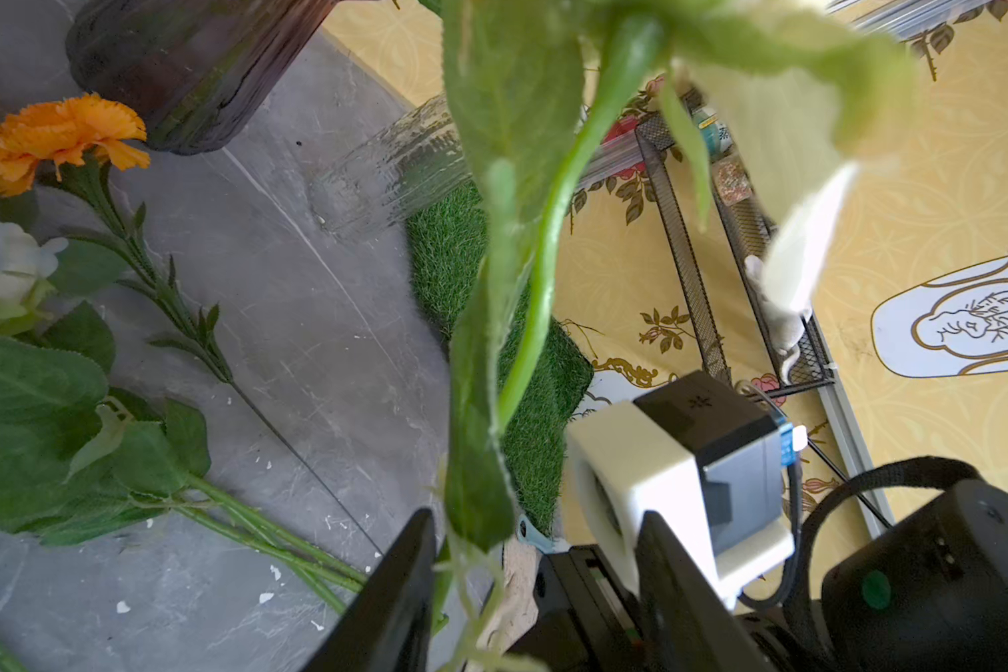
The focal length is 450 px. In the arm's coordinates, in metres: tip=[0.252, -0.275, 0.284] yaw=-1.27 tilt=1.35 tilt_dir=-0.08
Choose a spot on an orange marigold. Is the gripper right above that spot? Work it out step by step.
Orange marigold: pixel (60, 136)
Spot straight below the gripper: (13, 604)
Error right in the picture ≈ -0.098 m (measured in the arm's xy plane; from this camera angle, the point appears right of the landing spot)
Error up in the picture ≈ 0.186 m
Picture right, in the arm's axes = (cos(yaw), sin(yaw)) = (cos(-1.27), sin(-1.27)) = (0.296, -0.955)
Picture up, in the arm's axes = (-sin(yaw), cos(yaw)) = (0.955, 0.296)
Move = error right · picture right + error up · picture up = -0.098 · (0.296, -0.955) + 0.186 · (0.955, 0.296) = (0.149, 0.149) m
Target = tip + move = (0.252, -0.275) + (0.149, 0.149) = (0.401, -0.126) m
Distance to move = √(0.149² + 0.149²) = 0.211 m
Lined up (within 0.02 m)? 0.211 ≥ 0.02, so no
